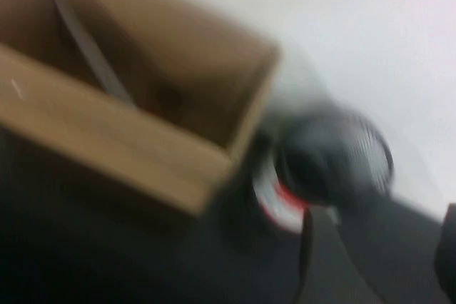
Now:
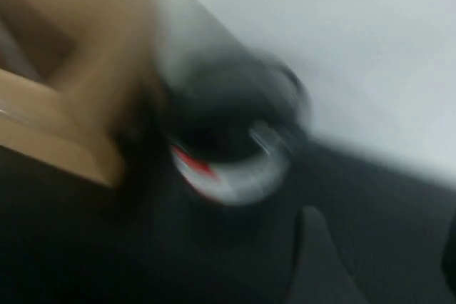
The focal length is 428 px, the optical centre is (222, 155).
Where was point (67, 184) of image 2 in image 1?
[166, 247]
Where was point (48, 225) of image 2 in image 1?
[150, 284]
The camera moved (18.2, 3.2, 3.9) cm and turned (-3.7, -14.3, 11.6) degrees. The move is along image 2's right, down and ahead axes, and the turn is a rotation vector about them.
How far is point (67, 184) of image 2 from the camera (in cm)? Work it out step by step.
Match in image 1: (166, 247)
Lens distortion: small
Without the rotation = (166, 247) rotated by (3.7, 14.3, -11.6) degrees = (289, 217)
Shift in x = 289 − 67 = 222 px
Pixels from centre = 289 − 222 = 67 px
Depth = (focal length × move right − pixels from centre × move ahead) / shift = (428 × 18.2 − 67 × 3.9) / 222 = (7789.6 − 261.3) / 222 = 7528.3 / 222 = 33.9 cm
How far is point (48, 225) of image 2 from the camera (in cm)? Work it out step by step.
Match in image 1: (150, 284)
Lens distortion: small
Without the rotation = (150, 284) rotated by (3.7, 14.3, -11.6) degrees = (281, 255)
Shift in x = 281 − 48 = 233 px
Pixels from centre = 281 − 222 = 59 px
Depth = (focal length × move right − pixels from centre × move ahead) / shift = (428 × 18.2 − 59 × 3.9) / 233 = (7789.6 − 230.1) / 233 = 7559.5 / 233 = 32.4 cm
